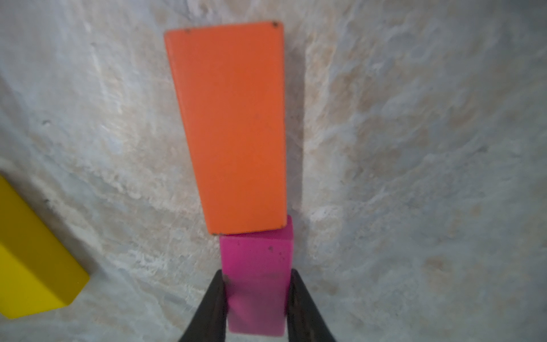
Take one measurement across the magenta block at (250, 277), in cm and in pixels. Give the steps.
Physical size ≈ 2.8 cm
Edges: (224, 280), (290, 275)
Size in pixels = √((290 - 224)² + (280 - 275)²) = 66 px
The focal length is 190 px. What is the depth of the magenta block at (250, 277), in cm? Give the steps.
Depth = focal length × physical size / size in pixels = 190 × 2.8 / 66 = 8.1 cm
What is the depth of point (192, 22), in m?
0.060
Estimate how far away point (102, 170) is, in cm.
7.8
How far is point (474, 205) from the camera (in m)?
0.100
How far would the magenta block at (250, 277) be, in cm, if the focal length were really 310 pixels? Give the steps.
Depth = focal length × physical size / size in pixels = 310 × 2.8 / 66 = 13.2 cm
